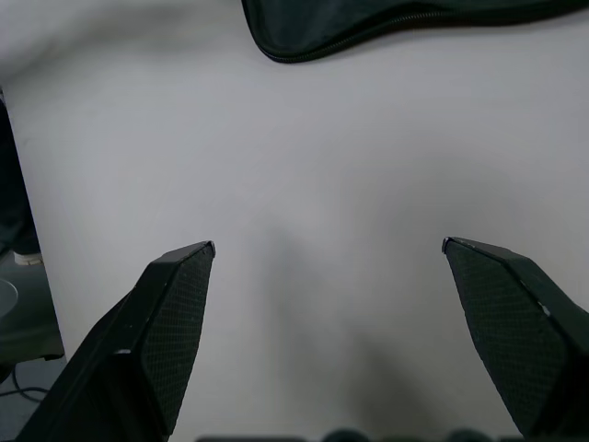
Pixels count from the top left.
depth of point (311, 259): 15.9cm
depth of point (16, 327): 34.4cm
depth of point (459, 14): 20.5cm
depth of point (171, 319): 7.1cm
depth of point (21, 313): 34.5cm
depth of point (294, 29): 23.3cm
